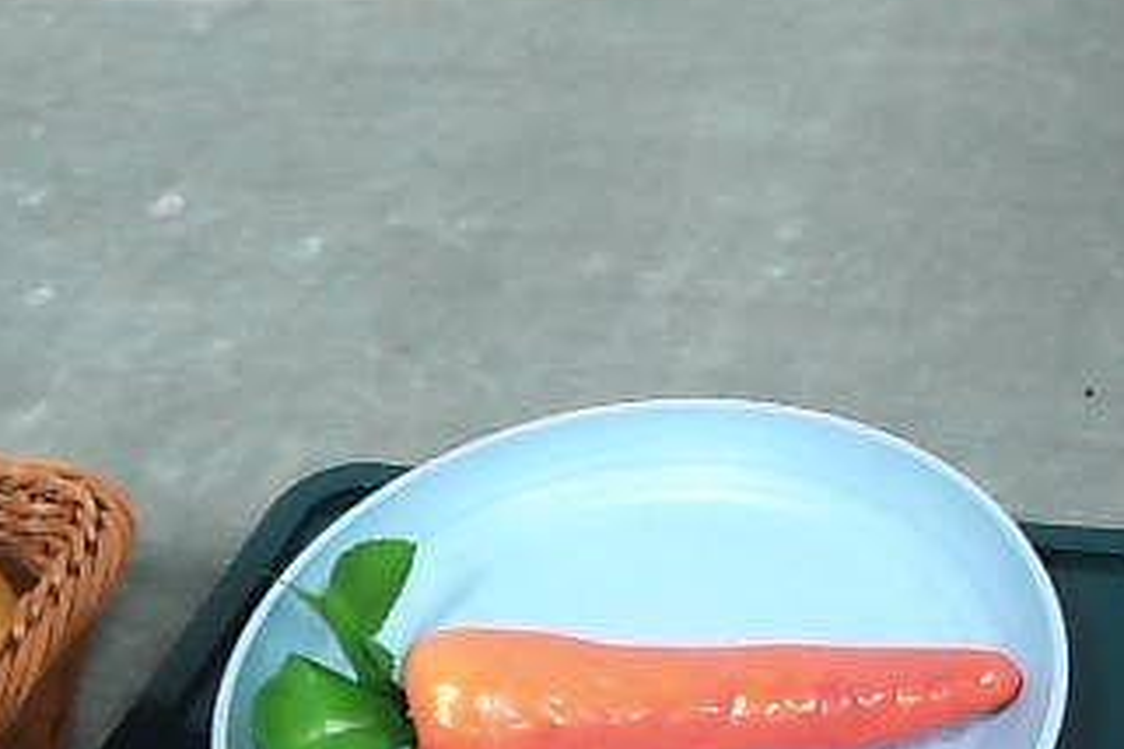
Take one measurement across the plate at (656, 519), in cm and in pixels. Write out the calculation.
True span ≈ 19.5 cm
Edges: (213, 724), (1065, 669)
Apparent span = √((1065 − 213)² + (724 − 669)²) = 854 px
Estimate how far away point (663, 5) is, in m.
0.72
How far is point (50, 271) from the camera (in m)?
0.61
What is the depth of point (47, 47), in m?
0.78
